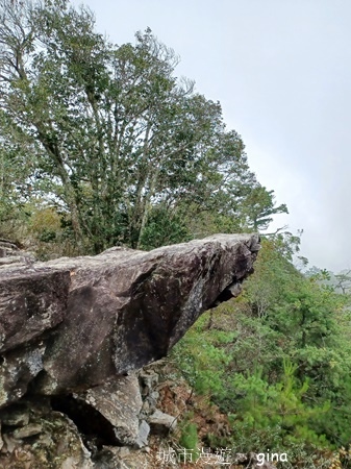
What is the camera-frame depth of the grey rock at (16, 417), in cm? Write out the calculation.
Edges: (0, 416), (29, 416)
Actual size parallel to the image plane ≈ 34.4 cm
Apparent size = 29 - 0 = 29 px
Focal length ≈ 320 px
Distance from the camera = focal length * actual size / apparent size = 320 * 34.4 / 29 = 379.6 cm
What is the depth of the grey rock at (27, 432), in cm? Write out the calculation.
Edges: (11, 437), (42, 426)
Actual size parallel to the image plane ≈ 38.4 cm
Apparent size = sqrt((42 - 11)^2 + (437 - 426)^2) = 33 px
Distance from the camera = focal length * actual size / apparent size = 320 * 38.4 / 33 = 372.4 cm
